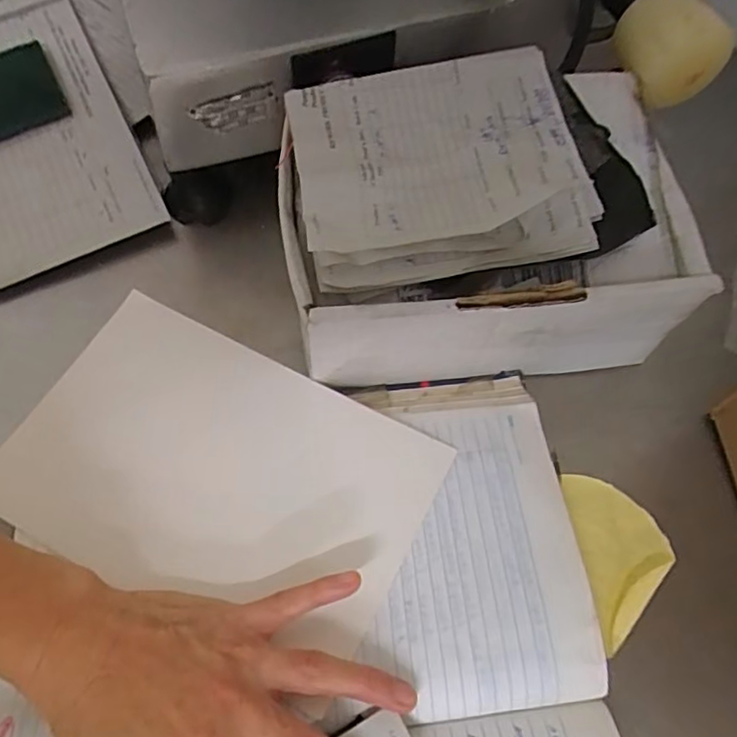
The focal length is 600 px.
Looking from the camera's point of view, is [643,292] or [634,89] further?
[634,89]

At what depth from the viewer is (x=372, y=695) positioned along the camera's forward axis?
24.6cm

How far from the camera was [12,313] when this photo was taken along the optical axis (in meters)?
0.367

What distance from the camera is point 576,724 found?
0.256 m

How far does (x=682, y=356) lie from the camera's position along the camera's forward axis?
0.359 metres

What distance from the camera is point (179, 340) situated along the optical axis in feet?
1.141

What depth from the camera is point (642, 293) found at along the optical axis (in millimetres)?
280

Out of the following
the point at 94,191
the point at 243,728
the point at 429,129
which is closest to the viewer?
the point at 243,728

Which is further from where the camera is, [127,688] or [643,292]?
[643,292]

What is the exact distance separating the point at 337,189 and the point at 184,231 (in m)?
0.153

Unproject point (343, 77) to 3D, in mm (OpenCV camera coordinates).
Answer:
(-13, -152, 314)

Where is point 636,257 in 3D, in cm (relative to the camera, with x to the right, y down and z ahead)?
(14.0, -5.8, 31.4)

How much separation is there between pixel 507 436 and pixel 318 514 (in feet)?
0.350

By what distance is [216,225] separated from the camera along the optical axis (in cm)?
39.9

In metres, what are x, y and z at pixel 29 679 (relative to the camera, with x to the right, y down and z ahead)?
(-0.133, 0.122, 0.235)

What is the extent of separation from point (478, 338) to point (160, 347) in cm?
18.1

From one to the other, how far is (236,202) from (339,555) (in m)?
0.237

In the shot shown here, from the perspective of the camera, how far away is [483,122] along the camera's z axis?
0.306 m

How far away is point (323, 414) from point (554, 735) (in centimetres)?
18.1

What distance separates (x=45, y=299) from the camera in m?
0.371

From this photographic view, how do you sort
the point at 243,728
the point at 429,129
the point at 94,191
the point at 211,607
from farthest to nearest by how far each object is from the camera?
1. the point at 94,191
2. the point at 429,129
3. the point at 211,607
4. the point at 243,728

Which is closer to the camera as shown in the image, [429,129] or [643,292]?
[643,292]

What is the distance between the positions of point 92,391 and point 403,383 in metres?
0.174
